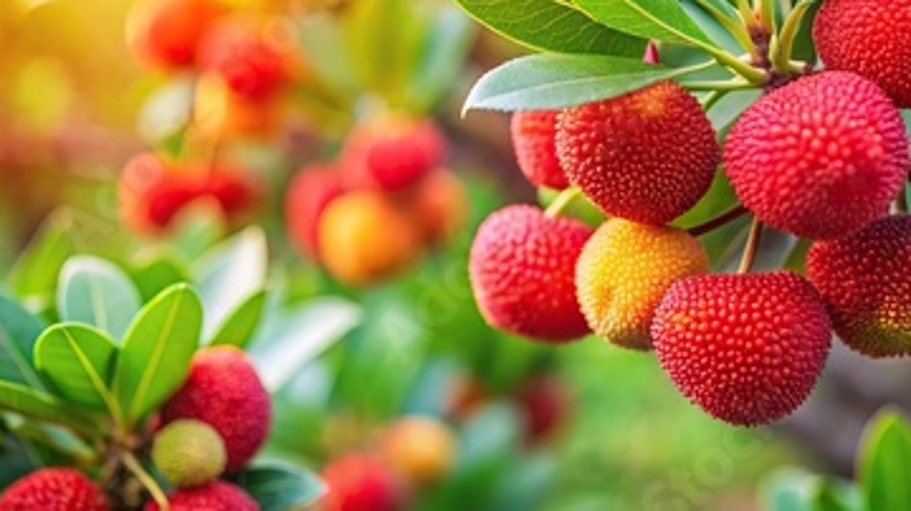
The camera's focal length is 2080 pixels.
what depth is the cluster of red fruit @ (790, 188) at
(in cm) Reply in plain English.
Roughly 24cm from the viewpoint.
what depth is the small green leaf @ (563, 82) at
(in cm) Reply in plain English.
Roughly 24cm from the viewpoint.
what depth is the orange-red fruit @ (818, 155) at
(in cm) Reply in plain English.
Roughly 24cm from the viewpoint.
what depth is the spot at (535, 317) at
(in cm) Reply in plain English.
Roughly 27cm from the viewpoint.
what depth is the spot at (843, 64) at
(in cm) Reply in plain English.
Roughly 25cm from the viewpoint.
